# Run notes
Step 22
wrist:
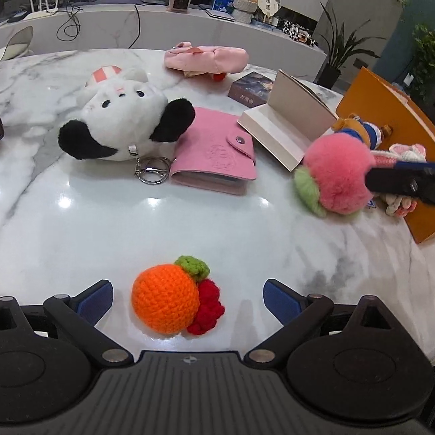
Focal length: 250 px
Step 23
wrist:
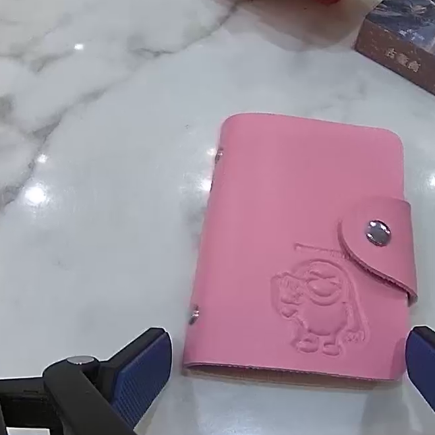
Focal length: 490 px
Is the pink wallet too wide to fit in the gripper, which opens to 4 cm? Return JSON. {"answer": true}
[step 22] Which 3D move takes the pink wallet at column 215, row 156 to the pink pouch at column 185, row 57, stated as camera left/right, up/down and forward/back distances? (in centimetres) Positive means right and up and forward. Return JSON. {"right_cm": -2.9, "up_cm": 16.9, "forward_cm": 7.4}
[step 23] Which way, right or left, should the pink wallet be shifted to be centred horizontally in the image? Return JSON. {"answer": "left"}
